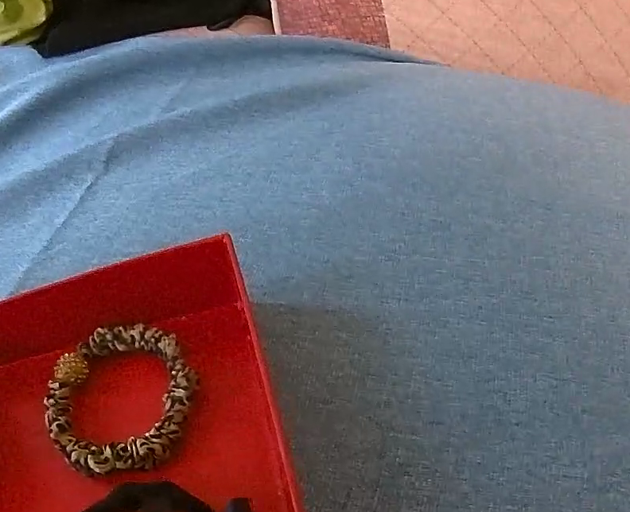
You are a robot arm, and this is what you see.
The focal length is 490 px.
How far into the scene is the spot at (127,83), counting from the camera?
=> 34.5 centimetres
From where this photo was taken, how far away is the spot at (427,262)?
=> 20.4 centimetres
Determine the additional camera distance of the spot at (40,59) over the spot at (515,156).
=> 14.0 centimetres
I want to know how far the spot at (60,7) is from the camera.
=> 43.5 centimetres
